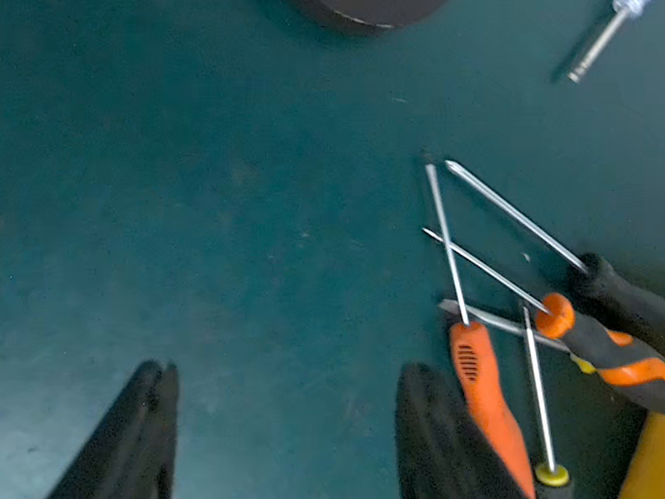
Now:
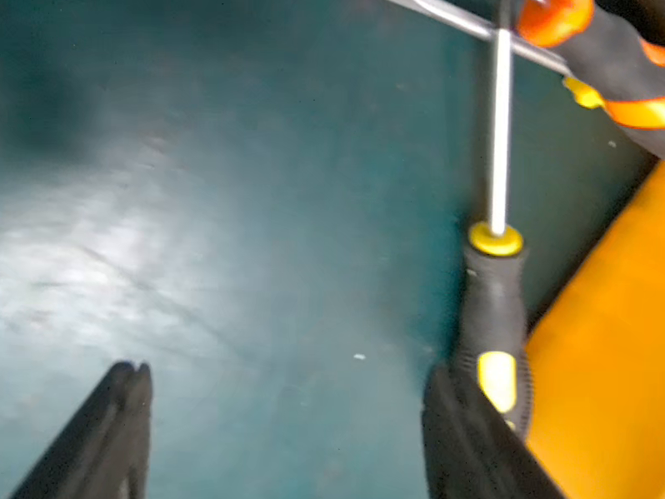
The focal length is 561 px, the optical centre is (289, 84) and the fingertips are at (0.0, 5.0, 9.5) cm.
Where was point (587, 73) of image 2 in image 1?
[581, 352]
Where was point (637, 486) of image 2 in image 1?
out of view
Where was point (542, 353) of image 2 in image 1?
out of view
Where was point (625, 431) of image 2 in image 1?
out of view
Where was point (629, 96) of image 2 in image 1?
[608, 365]
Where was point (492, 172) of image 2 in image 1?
[542, 424]
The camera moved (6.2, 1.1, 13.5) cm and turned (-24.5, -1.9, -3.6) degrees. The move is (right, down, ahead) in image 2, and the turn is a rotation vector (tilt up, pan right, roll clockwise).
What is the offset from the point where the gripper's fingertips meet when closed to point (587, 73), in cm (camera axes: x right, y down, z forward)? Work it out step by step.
Match in image 1: (581, 352)
Lens distortion: small, but non-square pixels can throw off triangulation
Depth ≈ 15.6 cm
Right of the camera = (x - centre x) · depth / focal length = (587 - 289) · 15.6 / 561 = 8.3 cm
Down from the camera = (y - centre y) · depth / focal length = (73 - 84) · 15.6 / 561 = -0.3 cm
From the fingertips = (right, down, depth) - fingertips = (8.3, -0.3, 15.6) - (0.0, 5.0, 9.5) = (8.3, -5.3, 6.1) cm
Between the fingers? no
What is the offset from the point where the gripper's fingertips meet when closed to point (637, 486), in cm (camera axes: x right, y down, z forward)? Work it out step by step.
Match in image 1: out of view, so can't triangulate
Depth ≈ 15.8 cm
Right of the camera ≈ 9.8 cm
Down from the camera ≈ 10.6 cm
From the fingertips = (right, down, depth) - fingertips = (9.8, 10.6, 15.8) - (0.0, 5.0, 9.5) = (9.8, 5.6, 6.3) cm
Between the fingers? no
